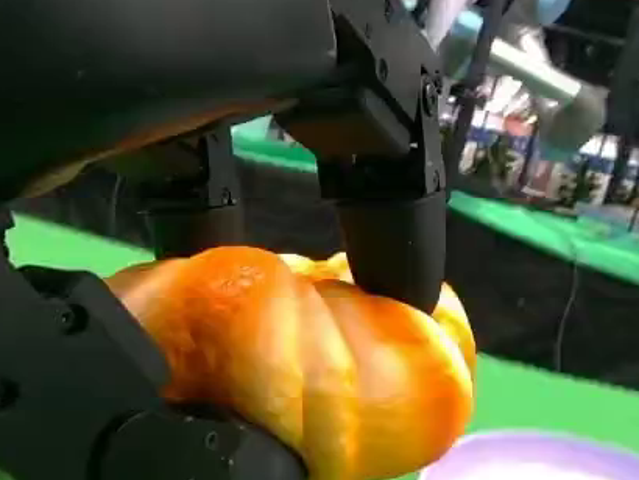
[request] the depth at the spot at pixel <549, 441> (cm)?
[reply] ~31.7 centimeters
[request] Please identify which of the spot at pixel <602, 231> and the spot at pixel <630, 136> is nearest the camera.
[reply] the spot at pixel <602, 231>
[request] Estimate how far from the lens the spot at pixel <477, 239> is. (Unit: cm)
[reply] ~95.6 centimeters
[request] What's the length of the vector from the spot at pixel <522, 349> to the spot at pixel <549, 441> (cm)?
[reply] ~67.8 centimeters
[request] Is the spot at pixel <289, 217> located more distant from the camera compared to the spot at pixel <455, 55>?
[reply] no
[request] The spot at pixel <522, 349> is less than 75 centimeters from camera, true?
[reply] no
